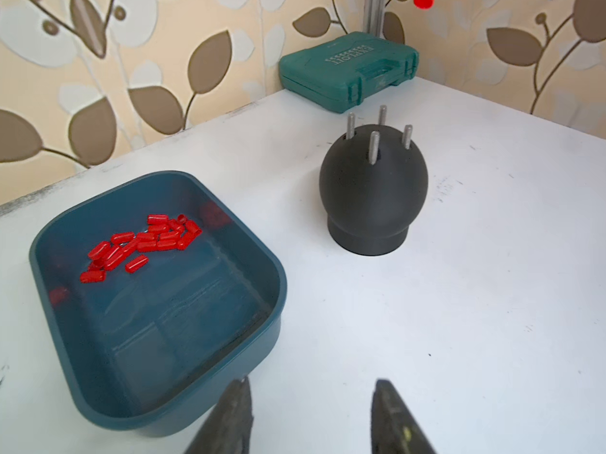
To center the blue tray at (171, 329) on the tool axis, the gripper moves 13 cm to the left and 14 cm down.
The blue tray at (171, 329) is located 26 cm from the end effector's fingertips.
